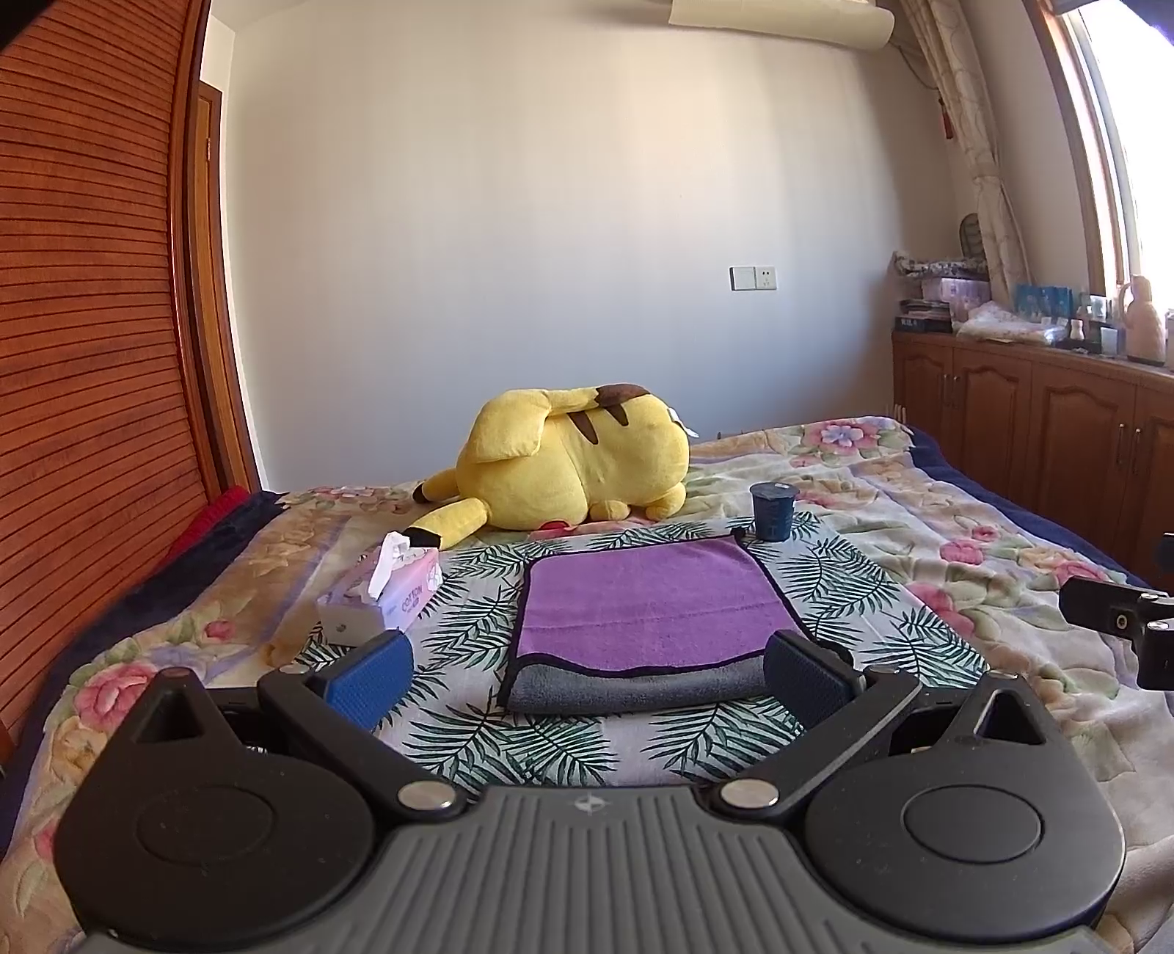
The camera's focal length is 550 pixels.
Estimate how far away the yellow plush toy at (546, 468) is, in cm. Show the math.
Real span ≈ 21.4 cm
Edges: (536, 390), (554, 521)
Apparent span = sqrt((554 - 536)^2 + (521 - 390)^2) = 132 px
Depth = focal length * real span / apparent span = 550 * 21.4 / 132 = 89.2 cm
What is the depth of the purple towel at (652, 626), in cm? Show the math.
Real span ≈ 28.4 cm
Edges: (514, 641), (792, 612)
Apparent span = sqrt((792 - 514)^2 + (641 - 612)^2) = 280 px
Depth = focal length * real span / apparent span = 550 * 28.4 / 280 = 55.8 cm
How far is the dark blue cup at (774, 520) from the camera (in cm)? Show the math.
Real span ≈ 7.9 cm
Edges: (774, 482), (774, 541)
Apparent span = 541 - 482 = 59 px
Depth = focal length * real span / apparent span = 550 * 7.9 / 59 = 73.6 cm
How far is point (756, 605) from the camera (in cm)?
54.9
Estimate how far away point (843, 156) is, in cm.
158.3
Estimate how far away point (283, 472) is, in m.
1.882
